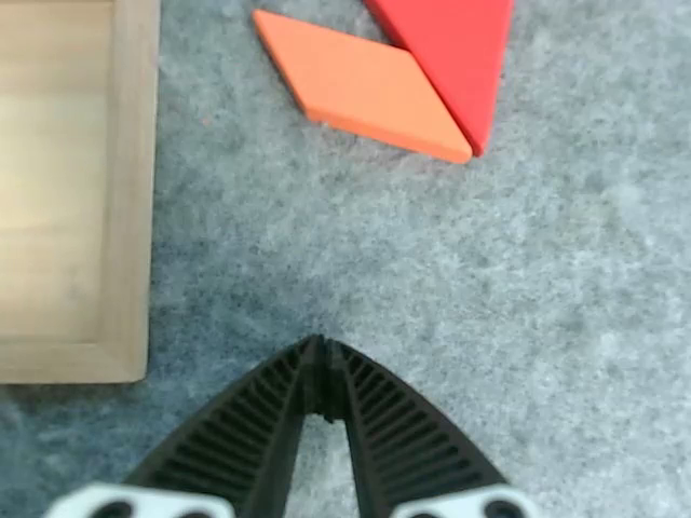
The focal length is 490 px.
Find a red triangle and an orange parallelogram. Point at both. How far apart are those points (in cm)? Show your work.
Red triangle: pixel (455, 38), depth ≈ 14.1 cm
Orange parallelogram: pixel (365, 86), depth ≈ 13.7 cm
Difference across the image ≈ 3.0 cm
Depth difference = 14.1 - 13.7 = 0.4 cm
Distance = √(difference across the image² + depth difference²) = √(3.0² + 0.4²) = 3.0 cm
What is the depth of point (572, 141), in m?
0.145
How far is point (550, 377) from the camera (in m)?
0.136
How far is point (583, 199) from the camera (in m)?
0.143
